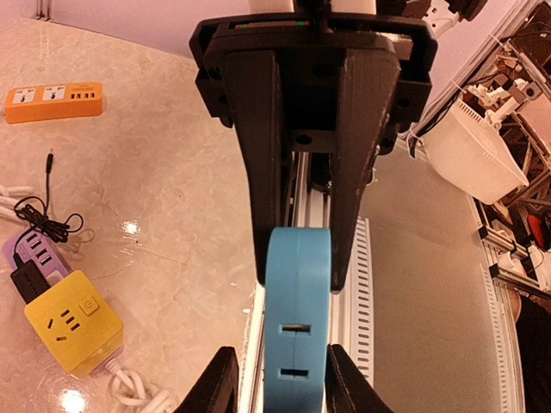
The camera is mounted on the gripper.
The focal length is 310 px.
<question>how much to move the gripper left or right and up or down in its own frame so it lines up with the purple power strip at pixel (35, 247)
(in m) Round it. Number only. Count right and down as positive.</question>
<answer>[-0.24, 0.05]</answer>
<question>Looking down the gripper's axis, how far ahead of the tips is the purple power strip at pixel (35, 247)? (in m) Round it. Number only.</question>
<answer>0.13</answer>
